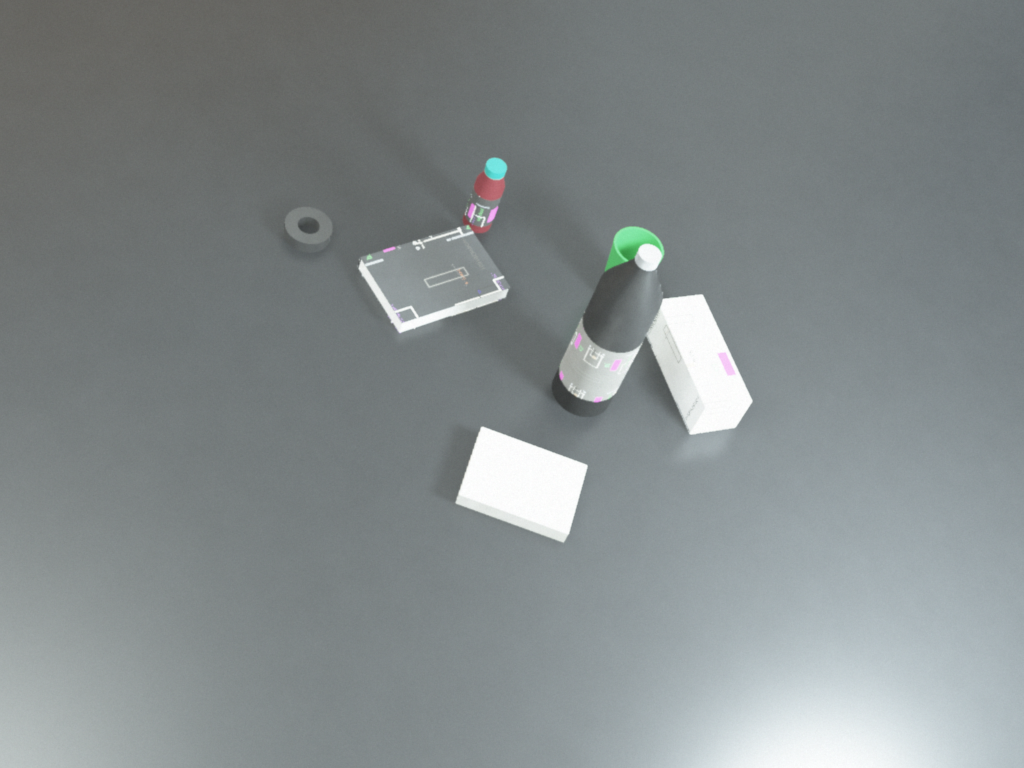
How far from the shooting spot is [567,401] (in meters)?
2.254

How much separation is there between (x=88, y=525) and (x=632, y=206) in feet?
3.296

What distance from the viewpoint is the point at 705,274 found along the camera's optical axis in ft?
8.156

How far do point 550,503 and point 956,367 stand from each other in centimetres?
75.9

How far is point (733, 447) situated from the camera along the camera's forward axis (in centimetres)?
230.5

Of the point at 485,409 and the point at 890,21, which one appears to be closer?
the point at 485,409

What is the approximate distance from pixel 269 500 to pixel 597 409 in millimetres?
486

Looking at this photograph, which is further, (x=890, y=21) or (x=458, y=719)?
(x=890, y=21)

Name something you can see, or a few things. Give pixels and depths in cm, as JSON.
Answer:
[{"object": "bottle", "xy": [485, 196], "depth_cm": 235.3}]

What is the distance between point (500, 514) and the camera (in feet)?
6.978

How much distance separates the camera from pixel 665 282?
2455mm

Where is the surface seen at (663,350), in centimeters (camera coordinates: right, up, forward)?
(22.0, 4.9, 234.0)

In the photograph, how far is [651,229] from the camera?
2.512 metres

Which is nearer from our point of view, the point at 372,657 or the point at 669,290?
the point at 372,657

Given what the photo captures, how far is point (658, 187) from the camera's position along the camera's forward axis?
2570 mm

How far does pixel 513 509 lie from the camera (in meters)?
2.122

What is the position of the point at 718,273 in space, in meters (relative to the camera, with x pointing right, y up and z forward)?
(0.319, 0.171, 2.494)

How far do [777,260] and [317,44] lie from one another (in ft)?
2.642
